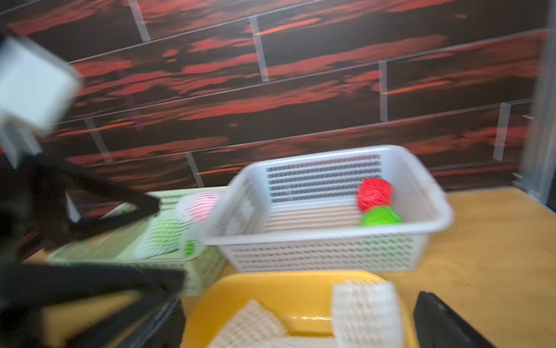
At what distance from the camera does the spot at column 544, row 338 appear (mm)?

238 mm

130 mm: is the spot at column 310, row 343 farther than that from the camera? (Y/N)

Y

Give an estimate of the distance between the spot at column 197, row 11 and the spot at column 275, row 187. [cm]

36.4 cm

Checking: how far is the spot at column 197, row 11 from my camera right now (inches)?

18.4 in

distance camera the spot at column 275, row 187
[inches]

22.4 in

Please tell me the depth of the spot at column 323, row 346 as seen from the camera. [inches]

9.5 in

